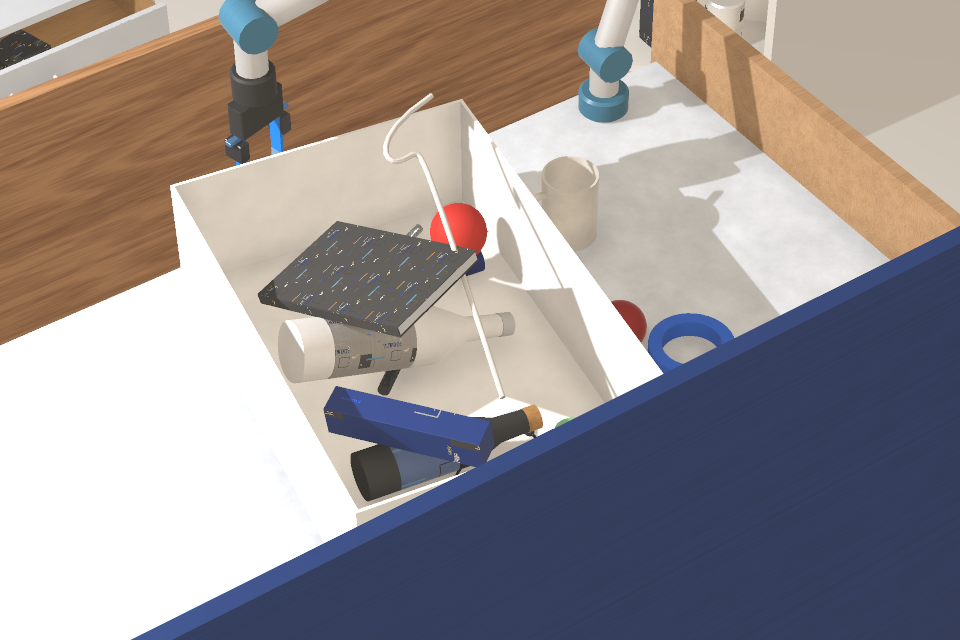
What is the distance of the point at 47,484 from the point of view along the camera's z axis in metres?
2.821

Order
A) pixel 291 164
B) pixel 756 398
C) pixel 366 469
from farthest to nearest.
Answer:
pixel 291 164 → pixel 366 469 → pixel 756 398

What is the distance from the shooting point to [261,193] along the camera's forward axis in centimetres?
302.0

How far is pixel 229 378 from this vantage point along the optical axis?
2946 mm

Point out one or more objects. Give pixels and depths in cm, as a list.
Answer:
- box (409, 427): 273.0 cm

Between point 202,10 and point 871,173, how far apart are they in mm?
2321

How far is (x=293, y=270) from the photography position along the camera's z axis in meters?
2.908

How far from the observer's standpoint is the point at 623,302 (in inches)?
115.91

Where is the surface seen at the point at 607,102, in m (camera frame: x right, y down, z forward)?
(0.176, -0.301, 3.277)

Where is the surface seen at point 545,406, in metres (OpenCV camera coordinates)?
(0.080, 0.106, 2.903)

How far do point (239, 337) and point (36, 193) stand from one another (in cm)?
39.2

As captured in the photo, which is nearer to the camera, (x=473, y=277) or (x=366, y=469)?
(x=366, y=469)

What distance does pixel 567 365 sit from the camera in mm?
2953

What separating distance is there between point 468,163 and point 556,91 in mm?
437

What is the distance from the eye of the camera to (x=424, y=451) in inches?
108.29

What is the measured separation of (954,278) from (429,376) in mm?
775

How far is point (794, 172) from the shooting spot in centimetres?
320.4

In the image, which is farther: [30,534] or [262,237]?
[262,237]
